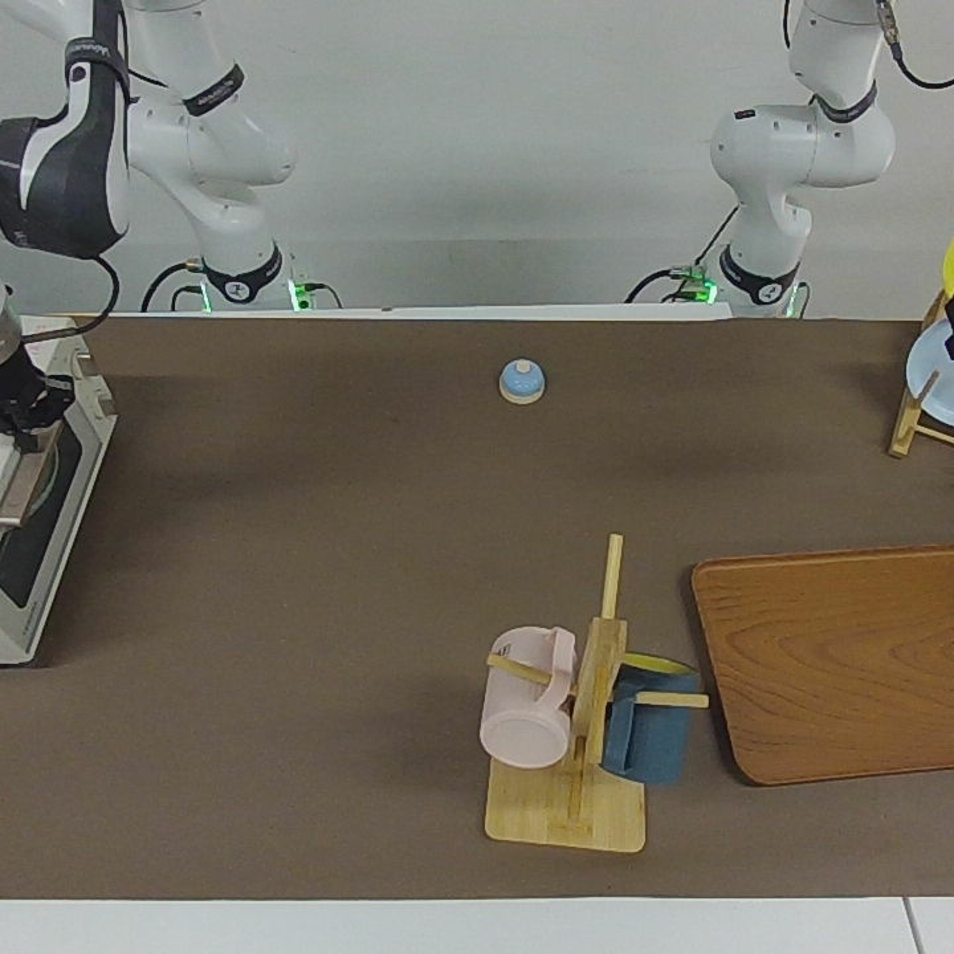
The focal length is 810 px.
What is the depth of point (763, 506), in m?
1.051
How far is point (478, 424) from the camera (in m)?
1.126
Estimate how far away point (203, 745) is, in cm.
86.5
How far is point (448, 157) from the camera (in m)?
1.708
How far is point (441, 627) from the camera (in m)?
0.949
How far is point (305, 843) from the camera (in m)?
0.811
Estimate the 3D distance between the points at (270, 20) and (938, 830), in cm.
159.8
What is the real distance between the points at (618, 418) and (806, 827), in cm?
55.7
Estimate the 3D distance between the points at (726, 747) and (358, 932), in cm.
41.4
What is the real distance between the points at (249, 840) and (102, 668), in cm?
26.5
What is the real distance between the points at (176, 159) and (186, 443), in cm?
38.4
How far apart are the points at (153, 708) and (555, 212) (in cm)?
137.7
